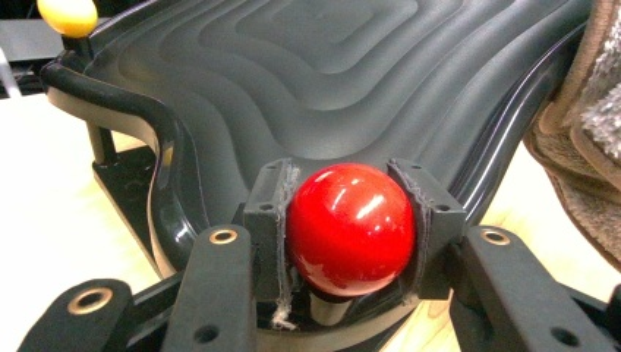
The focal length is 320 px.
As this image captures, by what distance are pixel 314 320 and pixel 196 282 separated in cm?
5.8

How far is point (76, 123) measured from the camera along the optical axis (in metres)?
0.345

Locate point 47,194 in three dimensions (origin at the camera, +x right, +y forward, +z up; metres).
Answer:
(-0.214, 0.257, -0.014)

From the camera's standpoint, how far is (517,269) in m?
0.061

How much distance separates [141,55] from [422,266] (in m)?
0.241

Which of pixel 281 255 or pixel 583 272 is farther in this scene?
pixel 583 272

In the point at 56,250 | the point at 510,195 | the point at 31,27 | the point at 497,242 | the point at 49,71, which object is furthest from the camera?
the point at 31,27

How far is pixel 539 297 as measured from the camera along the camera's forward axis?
0.054 metres

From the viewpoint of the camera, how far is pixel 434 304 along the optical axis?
0.229 metres

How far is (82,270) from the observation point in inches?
8.21

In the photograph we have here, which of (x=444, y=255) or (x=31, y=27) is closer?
(x=444, y=255)

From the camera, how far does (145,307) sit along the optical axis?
0.202 feet

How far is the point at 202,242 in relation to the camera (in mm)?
71

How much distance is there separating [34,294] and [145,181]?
0.100m

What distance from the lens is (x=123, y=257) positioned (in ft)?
0.726

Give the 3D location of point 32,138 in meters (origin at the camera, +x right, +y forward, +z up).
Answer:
(-0.276, 0.313, 0.038)

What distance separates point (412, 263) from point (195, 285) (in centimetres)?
5.3

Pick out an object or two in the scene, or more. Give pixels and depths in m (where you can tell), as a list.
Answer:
- yellow ball (68, 15): 0.188 m
- red ball (350, 228): 0.073 m
- ridged tray (293, 81)
